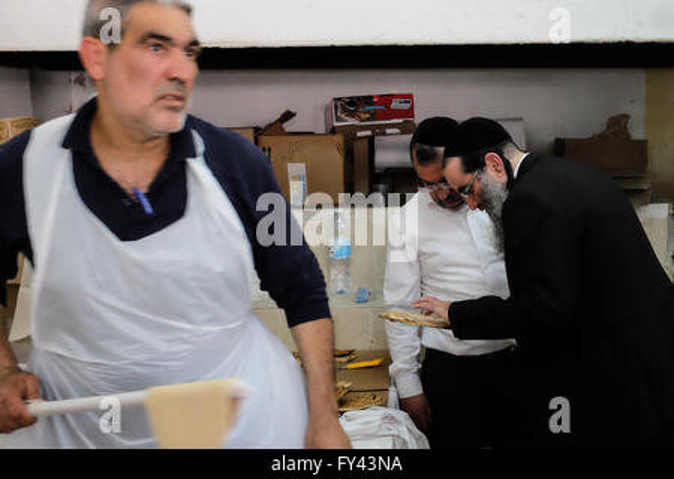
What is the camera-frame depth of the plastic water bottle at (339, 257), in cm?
239.3
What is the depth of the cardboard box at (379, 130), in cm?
230.9
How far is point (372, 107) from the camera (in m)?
2.32
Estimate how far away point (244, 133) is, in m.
2.20
